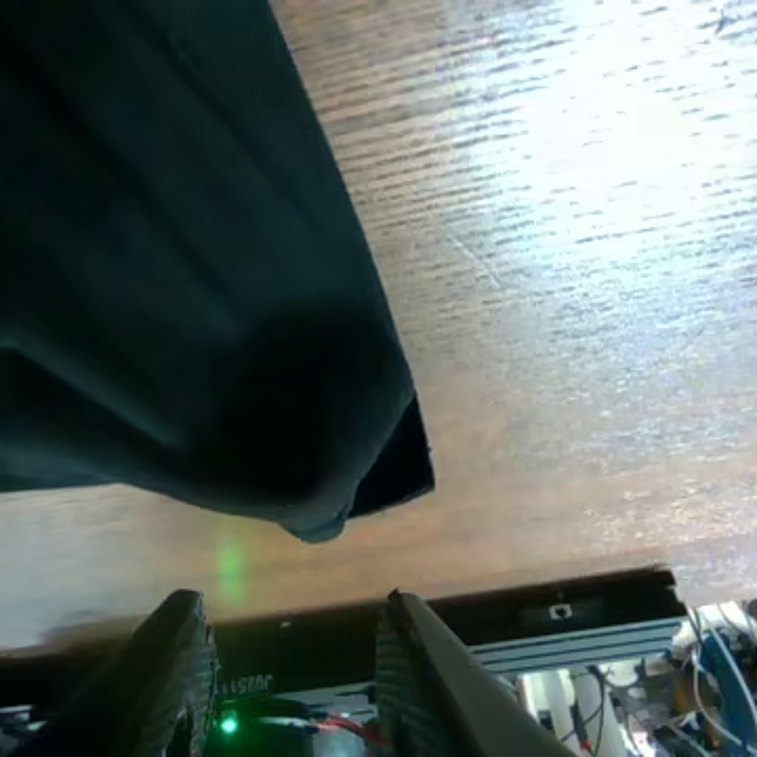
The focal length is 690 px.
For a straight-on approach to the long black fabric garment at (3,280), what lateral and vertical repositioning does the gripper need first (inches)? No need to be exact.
left by 2, up by 1
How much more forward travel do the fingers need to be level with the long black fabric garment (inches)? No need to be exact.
2
